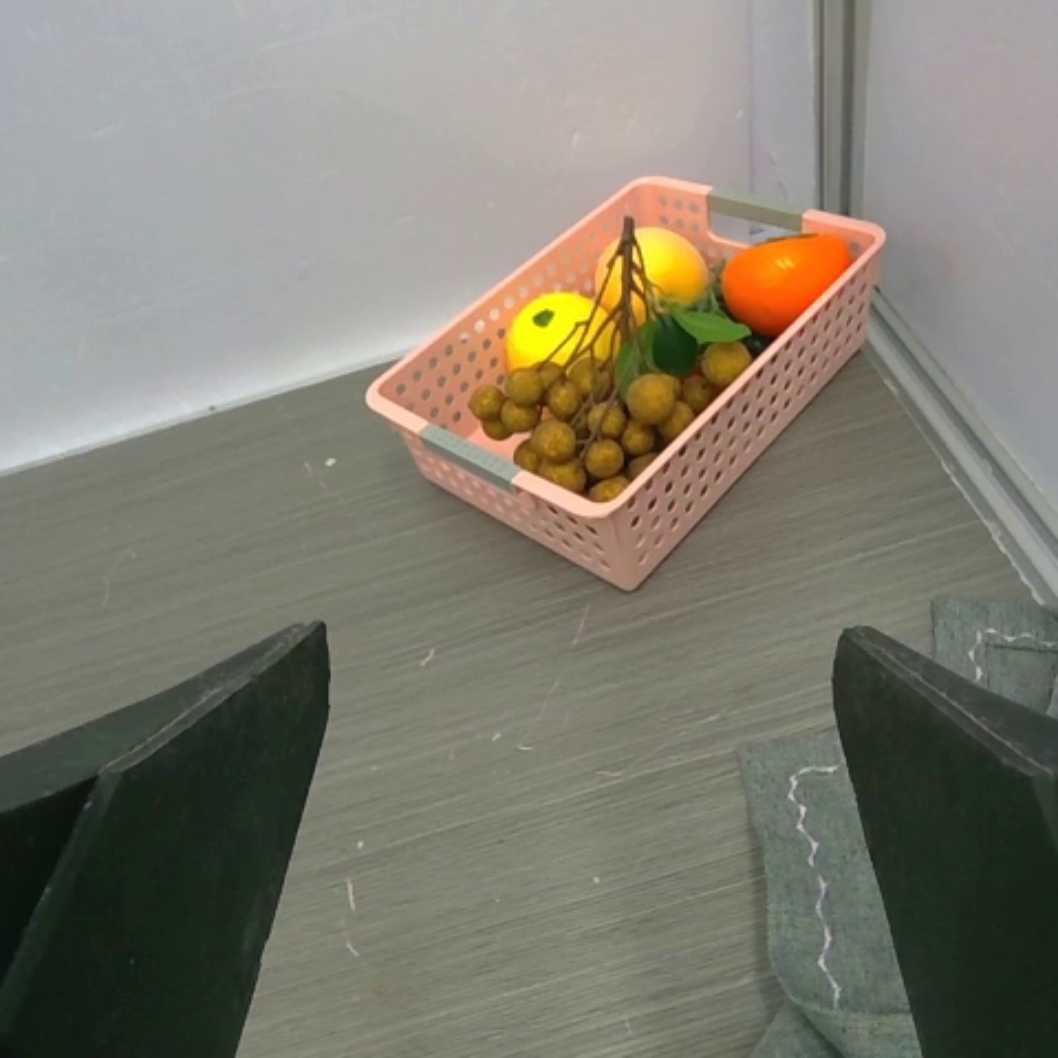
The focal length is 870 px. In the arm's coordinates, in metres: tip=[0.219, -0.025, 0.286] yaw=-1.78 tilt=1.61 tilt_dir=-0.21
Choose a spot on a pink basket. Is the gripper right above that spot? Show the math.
Pink basket: pixel (618, 538)
Going straight down, the gripper lands at: (724, 1034)
Error right in the image ≈ -0.029 m
Error up in the image ≈ 0.222 m
Image right, in the arm's axes = (cos(yaw), sin(yaw)) = (cos(-1.78), sin(-1.78)) = (-0.208, -0.978)
Image up, in the arm's axes = (-sin(yaw), cos(yaw)) = (0.978, -0.208)
Move = error right × image right + error up × image up = -0.029 × (-0.208, -0.978) + 0.222 × (0.978, -0.208) = (0.223, -0.018) m
Goal = tip + move = (0.219, -0.025) + (0.223, -0.018) = (0.442, -0.043) m
Distance to move = √(0.223² + (-0.018)²) = 0.224 m
Lined up (within 0.02 m)? 0.224 ≥ 0.02, so no
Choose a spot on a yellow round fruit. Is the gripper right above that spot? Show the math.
Yellow round fruit: pixel (549, 325)
Going straight down, the gripper lands at: (724, 1034)
Error right in the image ≈ -0.066 m
Error up in the image ≈ 0.397 m
Image right, in the arm's axes = (cos(yaw), sin(yaw)) = (cos(-1.78), sin(-1.78)) = (-0.208, -0.978)
Image up, in the arm's axes = (-sin(yaw), cos(yaw)) = (0.978, -0.208)
Move = error right × image right + error up × image up = -0.066 × (-0.208, -0.978) + 0.397 × (0.978, -0.208) = (0.402, -0.018) m
Goal = tip + move = (0.219, -0.025) + (0.402, -0.018) = (0.621, -0.043) m
Distance to move = √(0.402² + (-0.018)²) = 0.402 m
Lined up (within 0.02 m)? 0.402 ≥ 0.02, so no
